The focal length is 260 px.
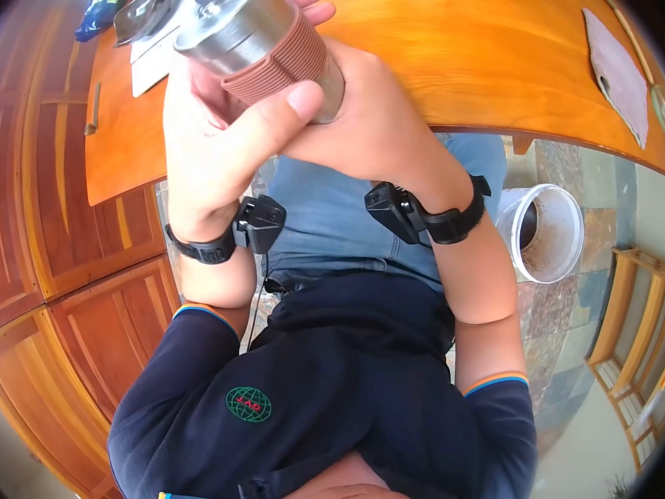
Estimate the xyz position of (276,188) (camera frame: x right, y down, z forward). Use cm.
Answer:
(-10.1, -11.3, 45.3)

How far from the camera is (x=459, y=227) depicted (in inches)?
7.02

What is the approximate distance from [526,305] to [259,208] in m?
1.165

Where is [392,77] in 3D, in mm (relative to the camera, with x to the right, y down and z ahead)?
(38, -103, 126)

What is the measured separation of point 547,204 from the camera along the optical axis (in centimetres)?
66.9

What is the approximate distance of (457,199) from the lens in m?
0.164

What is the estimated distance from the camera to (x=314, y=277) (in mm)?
401

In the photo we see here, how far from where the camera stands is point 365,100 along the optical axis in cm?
12.7

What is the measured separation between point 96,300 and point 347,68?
124.5 centimetres

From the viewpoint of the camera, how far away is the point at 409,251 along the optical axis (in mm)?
380

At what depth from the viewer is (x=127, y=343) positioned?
2.551 ft

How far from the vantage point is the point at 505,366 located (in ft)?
0.677

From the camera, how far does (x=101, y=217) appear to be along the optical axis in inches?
32.03

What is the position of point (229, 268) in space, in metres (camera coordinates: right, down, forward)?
(-0.101, 0.019, 0.237)
